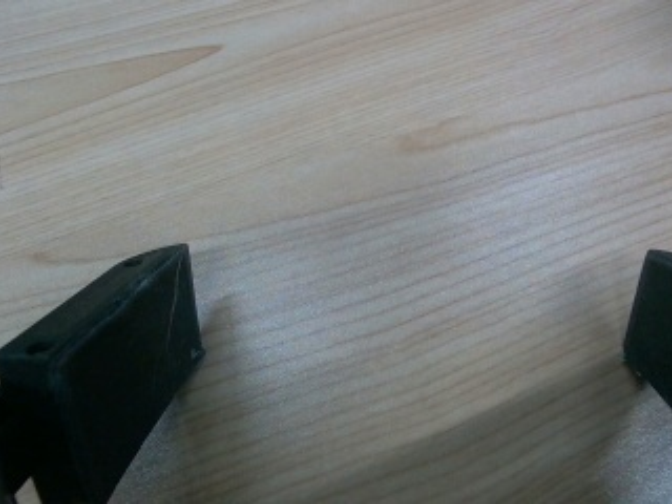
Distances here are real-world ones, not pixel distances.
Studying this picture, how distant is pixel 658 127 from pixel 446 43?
63 mm

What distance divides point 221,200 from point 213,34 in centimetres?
5.9

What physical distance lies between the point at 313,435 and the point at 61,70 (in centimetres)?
12.5

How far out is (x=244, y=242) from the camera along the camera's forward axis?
0.358ft

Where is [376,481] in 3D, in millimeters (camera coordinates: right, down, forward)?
(8, 43, 85)

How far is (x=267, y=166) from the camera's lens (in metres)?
0.118

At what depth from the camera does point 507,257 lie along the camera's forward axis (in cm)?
10.3

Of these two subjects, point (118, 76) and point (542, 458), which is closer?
point (542, 458)

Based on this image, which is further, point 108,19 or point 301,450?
point 108,19

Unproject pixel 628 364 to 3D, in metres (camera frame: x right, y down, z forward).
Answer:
(0.061, 0.023, 0.090)

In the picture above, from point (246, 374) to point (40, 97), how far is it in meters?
0.101

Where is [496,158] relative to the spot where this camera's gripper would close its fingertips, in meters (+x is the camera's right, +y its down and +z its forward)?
(0.023, -0.032, 0.002)

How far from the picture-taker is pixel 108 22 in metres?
0.145

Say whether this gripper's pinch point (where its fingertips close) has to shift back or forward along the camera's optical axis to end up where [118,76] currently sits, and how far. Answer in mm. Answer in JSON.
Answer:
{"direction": "forward", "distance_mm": 22}

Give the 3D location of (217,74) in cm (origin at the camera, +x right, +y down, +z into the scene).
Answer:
(-3.4, -5.1, 13.3)

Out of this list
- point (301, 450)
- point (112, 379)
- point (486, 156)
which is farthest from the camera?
point (486, 156)

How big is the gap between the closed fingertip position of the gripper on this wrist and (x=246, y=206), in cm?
4.4

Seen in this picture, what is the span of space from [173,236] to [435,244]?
2.44 inches

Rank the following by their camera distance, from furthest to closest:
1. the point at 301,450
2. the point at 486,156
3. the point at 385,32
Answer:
the point at 385,32 > the point at 486,156 > the point at 301,450

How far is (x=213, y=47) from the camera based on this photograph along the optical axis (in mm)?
138

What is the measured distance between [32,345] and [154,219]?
0.056 m

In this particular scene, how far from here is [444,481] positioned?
0.084 m

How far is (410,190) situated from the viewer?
112 millimetres

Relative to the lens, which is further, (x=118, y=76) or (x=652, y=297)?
(x=118, y=76)

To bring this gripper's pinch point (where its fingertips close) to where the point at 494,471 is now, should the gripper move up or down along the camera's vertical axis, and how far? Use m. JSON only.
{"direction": "down", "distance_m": 0.034}

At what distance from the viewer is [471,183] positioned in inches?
4.40

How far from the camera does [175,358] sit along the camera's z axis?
0.082 m
